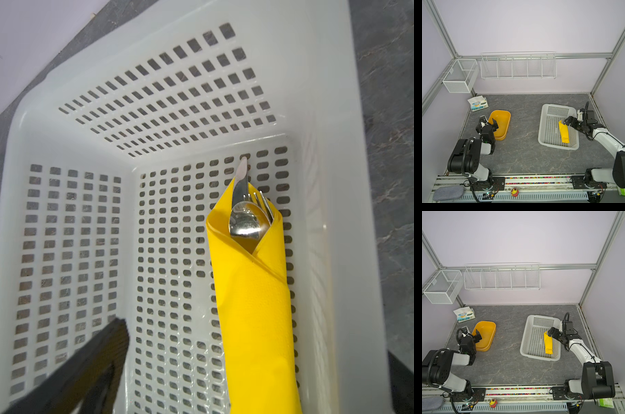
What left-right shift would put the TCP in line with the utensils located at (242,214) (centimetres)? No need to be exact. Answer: right 1 cm
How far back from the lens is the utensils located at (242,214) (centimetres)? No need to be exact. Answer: 18 cm
